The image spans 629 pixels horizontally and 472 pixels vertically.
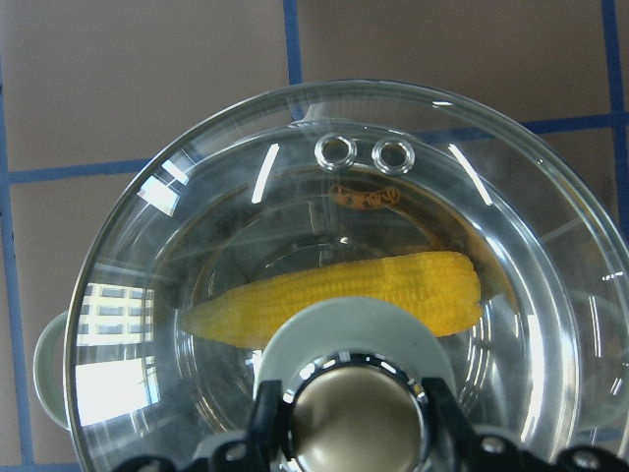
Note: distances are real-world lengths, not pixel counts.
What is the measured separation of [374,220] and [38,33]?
1.045 ft

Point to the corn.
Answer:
(339, 293)

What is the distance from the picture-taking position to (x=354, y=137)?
0.696 feet

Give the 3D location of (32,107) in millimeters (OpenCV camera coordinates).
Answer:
(-233, -102, 366)

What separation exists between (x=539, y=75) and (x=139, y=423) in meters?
0.352

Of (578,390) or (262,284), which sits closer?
(578,390)

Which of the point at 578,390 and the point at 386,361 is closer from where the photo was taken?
the point at 386,361

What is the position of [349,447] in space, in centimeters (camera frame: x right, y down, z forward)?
(0.8, 6.3, 13.3)

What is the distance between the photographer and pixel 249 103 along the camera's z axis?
19.2 cm

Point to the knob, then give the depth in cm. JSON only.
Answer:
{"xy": [360, 418], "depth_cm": 13.4}

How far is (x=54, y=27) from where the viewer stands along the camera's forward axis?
365 mm

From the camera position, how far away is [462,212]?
0.755ft

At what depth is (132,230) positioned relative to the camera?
0.665 ft

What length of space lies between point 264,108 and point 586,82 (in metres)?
0.276

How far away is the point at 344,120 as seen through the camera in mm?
205

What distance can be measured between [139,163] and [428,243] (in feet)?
0.779

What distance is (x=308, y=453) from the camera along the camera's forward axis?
0.441 feet

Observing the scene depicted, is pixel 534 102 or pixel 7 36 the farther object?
pixel 7 36

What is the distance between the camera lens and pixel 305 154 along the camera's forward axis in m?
0.220
